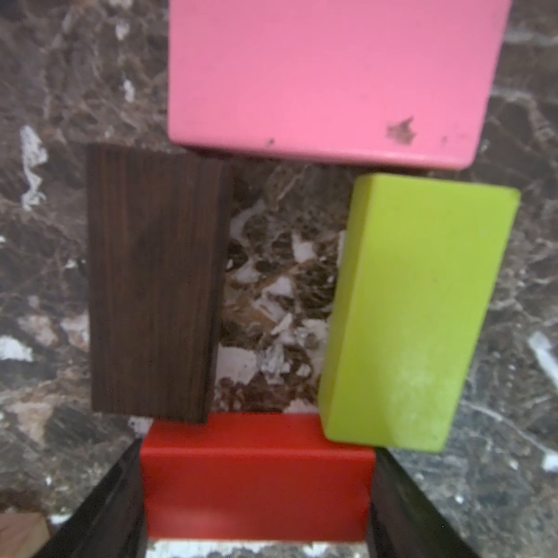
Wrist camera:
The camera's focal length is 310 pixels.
Tell me how the hand must move, in its own frame, to be at the dark brown block at column 157, row 196. Answer: left 0.8 in; up 2.9 in; forward 0.1 in
Determine whether the lime green block at column 427, row 237 is within 5.1 in of the end-effector fingertips. True or false? Answer: true
distance from camera to the pink block at column 321, row 80? Answer: about 2.3 in
For this frame, decide whether the end effector is aligned with the pink block at column 321, row 80 to within 2 in. True or false? Answer: false
